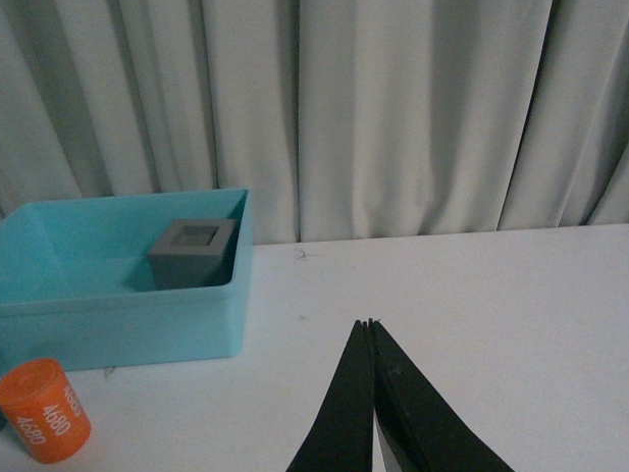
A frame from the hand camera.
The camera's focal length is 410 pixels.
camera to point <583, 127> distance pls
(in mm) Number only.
558

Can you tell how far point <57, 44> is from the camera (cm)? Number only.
48.5

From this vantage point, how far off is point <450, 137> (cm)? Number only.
57.8

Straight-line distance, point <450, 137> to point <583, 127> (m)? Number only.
0.183

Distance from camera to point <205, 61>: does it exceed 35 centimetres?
Yes.

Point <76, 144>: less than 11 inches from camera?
No.

